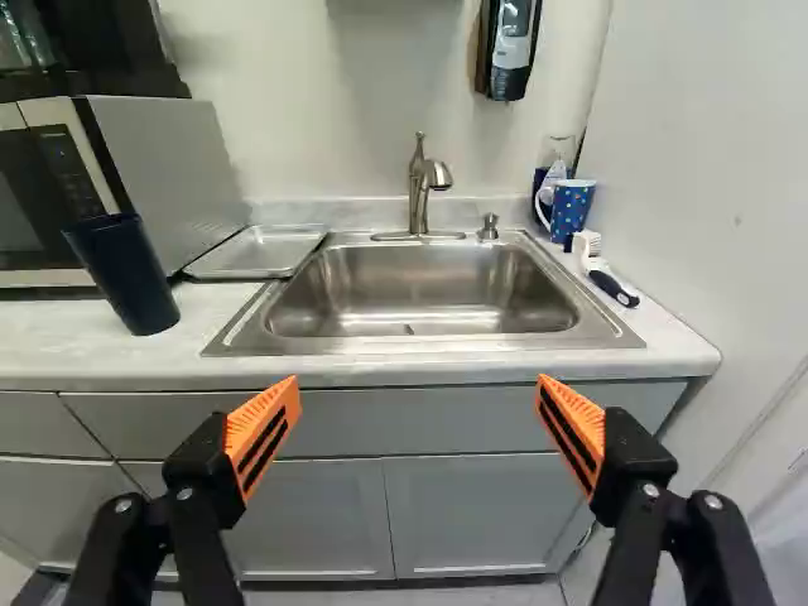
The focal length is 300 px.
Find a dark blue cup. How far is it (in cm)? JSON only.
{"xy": [126, 275], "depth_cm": 41.7}
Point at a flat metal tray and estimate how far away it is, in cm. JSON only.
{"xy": [260, 254], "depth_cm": 73.7}
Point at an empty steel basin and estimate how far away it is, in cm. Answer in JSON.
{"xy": [422, 301], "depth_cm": 86.6}
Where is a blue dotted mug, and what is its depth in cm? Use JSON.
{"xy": [571, 210], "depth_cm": 72.2}
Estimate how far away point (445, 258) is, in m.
0.82
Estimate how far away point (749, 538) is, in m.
0.09
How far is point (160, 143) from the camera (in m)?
0.55
